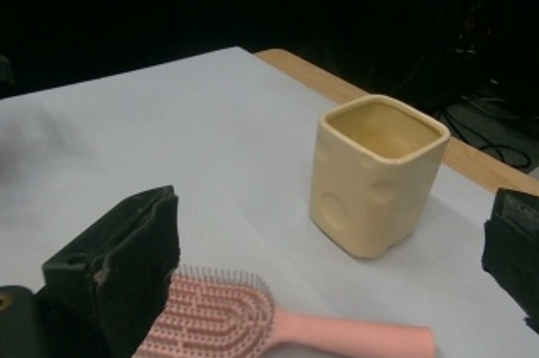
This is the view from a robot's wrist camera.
Suppose the photo is turned upside down. Does the cup end up nearer the top than the pink hairbrush?
[A] no
[B] yes
A
Seen from the camera, is the motion right or left when the hand shifts sideways from where the cup is to where the pink hairbrush is?
[A] left
[B] right
A
From the viewpoint of someone looking back toward the camera, is the pink hairbrush right of the cup?
[A] no
[B] yes
B
